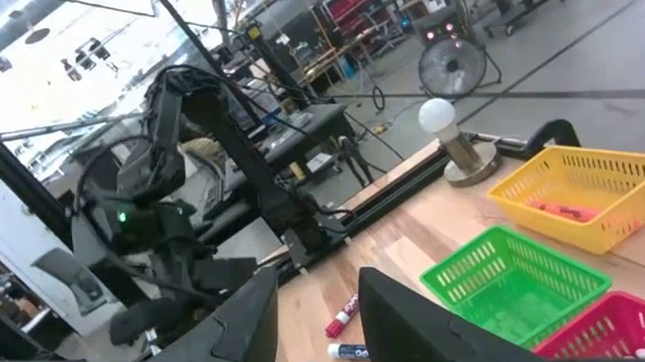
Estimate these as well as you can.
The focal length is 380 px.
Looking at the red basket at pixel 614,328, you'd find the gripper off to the left in this shot.
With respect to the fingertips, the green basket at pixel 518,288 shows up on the right side of the frame.
